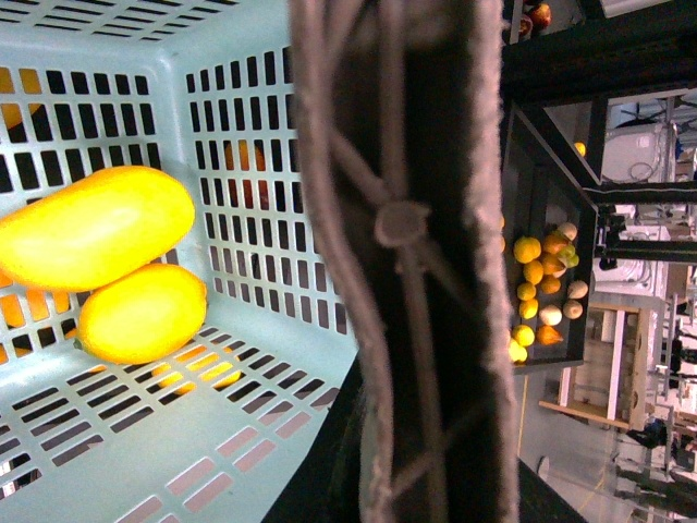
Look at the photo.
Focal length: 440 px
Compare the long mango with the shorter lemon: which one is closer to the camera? The long mango
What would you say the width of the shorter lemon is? 6.0 centimeters
